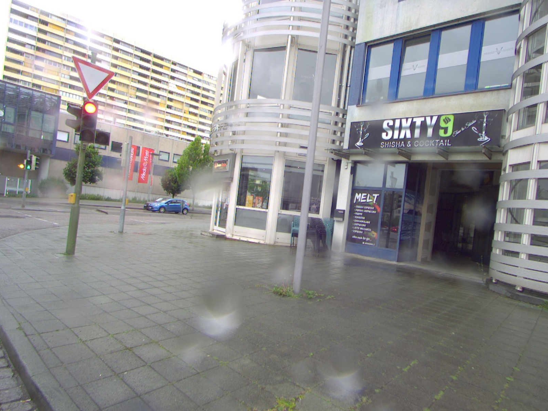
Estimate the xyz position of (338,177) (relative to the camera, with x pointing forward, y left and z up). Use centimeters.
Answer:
(1271, -246, 102)

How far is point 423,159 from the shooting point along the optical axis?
9.83m

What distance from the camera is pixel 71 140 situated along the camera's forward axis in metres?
50.3

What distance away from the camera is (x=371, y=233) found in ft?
36.1

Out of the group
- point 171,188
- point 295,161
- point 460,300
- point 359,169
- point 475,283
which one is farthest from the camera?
point 171,188

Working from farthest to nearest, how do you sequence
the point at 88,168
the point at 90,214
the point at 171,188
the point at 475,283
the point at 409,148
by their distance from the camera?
the point at 171,188 → the point at 88,168 → the point at 90,214 → the point at 409,148 → the point at 475,283

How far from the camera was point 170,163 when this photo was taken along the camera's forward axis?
58887 millimetres

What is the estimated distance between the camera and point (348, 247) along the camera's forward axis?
11.5 metres

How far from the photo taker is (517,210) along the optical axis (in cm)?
805

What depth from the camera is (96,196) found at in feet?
173

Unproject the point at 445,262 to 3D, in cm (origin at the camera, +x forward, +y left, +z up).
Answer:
(1210, -635, -204)

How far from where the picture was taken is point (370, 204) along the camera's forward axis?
11.1 m

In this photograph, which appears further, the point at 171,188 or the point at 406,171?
the point at 171,188

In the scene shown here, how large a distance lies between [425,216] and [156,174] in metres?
52.7

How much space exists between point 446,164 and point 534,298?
600 centimetres

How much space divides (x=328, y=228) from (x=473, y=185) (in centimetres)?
918

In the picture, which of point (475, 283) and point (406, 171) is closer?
point (475, 283)

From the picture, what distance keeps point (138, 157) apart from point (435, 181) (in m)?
52.2

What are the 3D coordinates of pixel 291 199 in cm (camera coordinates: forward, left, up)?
(1249, -65, 22)

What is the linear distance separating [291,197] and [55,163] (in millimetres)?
48460

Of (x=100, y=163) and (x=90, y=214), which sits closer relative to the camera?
(x=90, y=214)

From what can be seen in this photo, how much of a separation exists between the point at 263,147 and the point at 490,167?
750 centimetres

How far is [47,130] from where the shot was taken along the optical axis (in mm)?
42543
